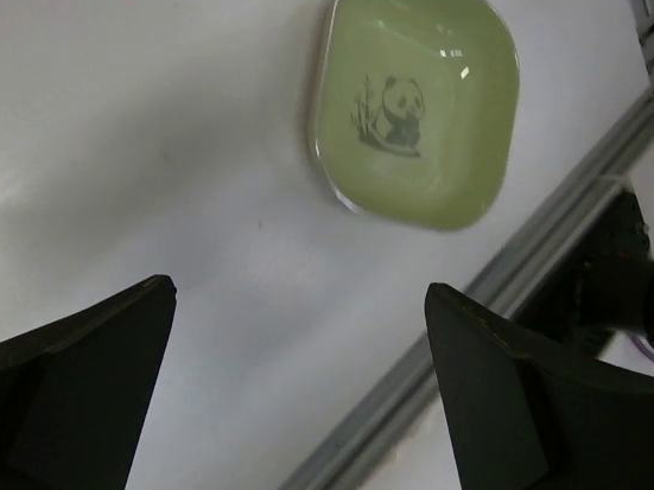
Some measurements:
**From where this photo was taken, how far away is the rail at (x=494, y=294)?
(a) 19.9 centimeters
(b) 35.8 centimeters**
(b) 35.8 centimeters

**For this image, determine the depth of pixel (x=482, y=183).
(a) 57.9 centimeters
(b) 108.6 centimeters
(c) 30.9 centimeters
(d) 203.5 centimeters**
(c) 30.9 centimeters

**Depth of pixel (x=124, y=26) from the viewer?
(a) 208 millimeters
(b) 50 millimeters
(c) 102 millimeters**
(a) 208 millimeters

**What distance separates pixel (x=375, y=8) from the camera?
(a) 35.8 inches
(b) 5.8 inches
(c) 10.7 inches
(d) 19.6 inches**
(c) 10.7 inches

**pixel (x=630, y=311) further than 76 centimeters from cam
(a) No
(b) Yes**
(a) No

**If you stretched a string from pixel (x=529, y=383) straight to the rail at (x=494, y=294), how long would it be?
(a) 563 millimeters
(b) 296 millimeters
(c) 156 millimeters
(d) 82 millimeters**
(b) 296 millimeters

